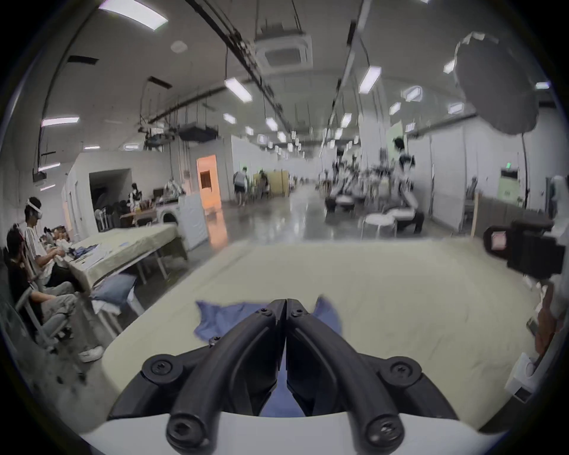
> From this vantage point, how far off is pixel <175, 217>?
Its depth is about 215cm.
> Quick one: depth of pixel <156, 290>?
I'd estimate 132cm.
> Give me the depth of pixel <157, 235>.
It's roughly 132cm from the lens.
> How far is pixel <281, 235> from me, looking through this camera?
Depth: 280cm.
> Kindly provide the distance between pixel <175, 217> and pixel <156, 290>.
Around 119cm, point to point.
> please estimate depth for pixel <247, 277>
That's 74cm.
> So how far is pixel <281, 235> from pixel <400, 222>?
Around 194cm.
> Find the real distance, not the image one, between pixel <157, 235> and pixel <224, 153>.
Somewhere around 647cm.
